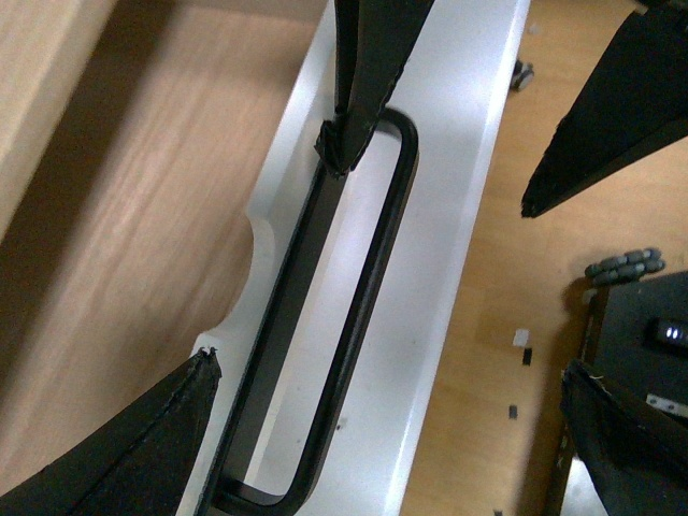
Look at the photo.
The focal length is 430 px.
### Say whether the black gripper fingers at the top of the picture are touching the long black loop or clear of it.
touching it

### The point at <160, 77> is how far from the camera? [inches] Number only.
10

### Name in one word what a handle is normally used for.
gripping

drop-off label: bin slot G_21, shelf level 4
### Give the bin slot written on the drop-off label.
G_21

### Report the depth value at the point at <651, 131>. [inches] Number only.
4

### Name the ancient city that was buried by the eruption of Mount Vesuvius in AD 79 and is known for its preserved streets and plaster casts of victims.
The city was Pompeii.

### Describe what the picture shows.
A close-up view shows dark gripper fingers at a long black loop on a white panel, with wooden surfaces and small dark objects around it.

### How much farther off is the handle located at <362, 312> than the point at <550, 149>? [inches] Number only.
1

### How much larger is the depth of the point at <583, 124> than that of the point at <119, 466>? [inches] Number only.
2

